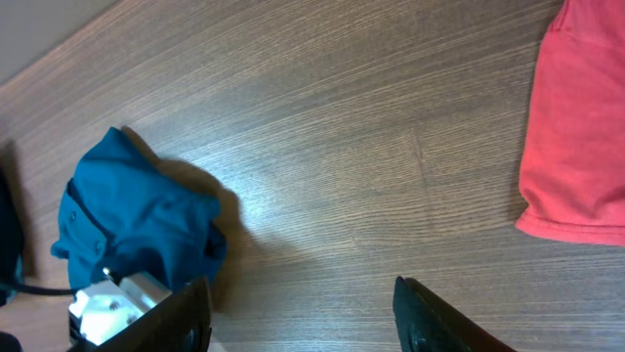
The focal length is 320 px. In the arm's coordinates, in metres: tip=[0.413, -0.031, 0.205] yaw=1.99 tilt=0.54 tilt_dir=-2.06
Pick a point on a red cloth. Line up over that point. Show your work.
Red cloth: pixel (571, 185)
Going straight down, the gripper lands at: (391, 211)
Gap right in the picture ≈ 0.136 m
Gap up in the picture ≈ 0.027 m
Picture right, in the arm's axes = (cos(yaw), sin(yaw)) = (cos(1.99), sin(1.99)) = (-0.407, 0.913)
Picture up, in the arm's axes = (-sin(yaw), cos(yaw)) = (-0.913, -0.407)
Move = gap right × picture right + gap up × picture up = 0.136 × (-0.407, 0.913) + 0.027 × (-0.913, -0.407) = (-0.080, 0.113) m
Goal = tip + move = (0.413, -0.031) + (-0.080, 0.113) = (0.333, 0.082) m
Length of the move = √((-0.080)² + 0.113²) = 0.138 m
Lined up before the move (within 0.02 m)? 0.138 ≥ 0.02, so no
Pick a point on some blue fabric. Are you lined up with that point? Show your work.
Blue fabric: pixel (135, 225)
Going straight down, the gripper lands at: (391, 211)
Gap right in the picture ≈ -0.262 m
Gap up in the picture ≈ -0.023 m
Picture right, in the arm's axes = (cos(yaw), sin(yaw)) = (cos(1.99), sin(1.99)) = (-0.407, 0.913)
Picture up, in the arm's axes = (-sin(yaw), cos(yaw)) = (-0.913, -0.407)
Move = gap right × picture right + gap up × picture up = -0.262 × (-0.407, 0.913) + (-0.023) × (-0.913, -0.407) = (0.128, -0.230) m
Goal = tip + move = (0.413, -0.031) + (0.128, -0.230) = (0.541, -0.261) m
Length of the move = √(0.128² + (-0.230)²) = 0.263 m
Lined up (within 0.02 m)? 0.263 ≥ 0.02, so no
